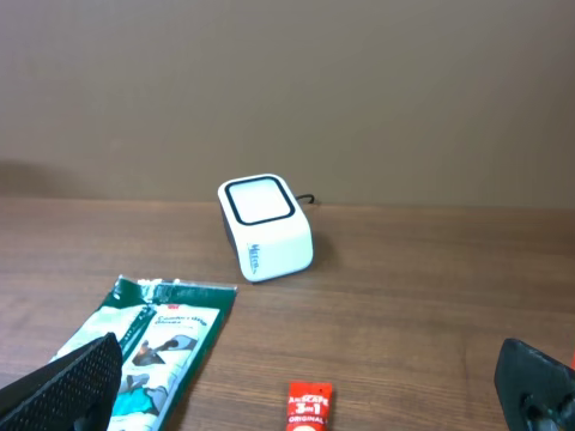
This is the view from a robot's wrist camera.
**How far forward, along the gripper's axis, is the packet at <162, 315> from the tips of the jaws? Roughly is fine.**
24 cm in the pointing direction.

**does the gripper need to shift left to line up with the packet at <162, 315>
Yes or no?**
Yes.

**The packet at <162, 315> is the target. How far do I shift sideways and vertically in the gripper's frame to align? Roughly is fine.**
It's 15 cm to the left and 18 cm down.

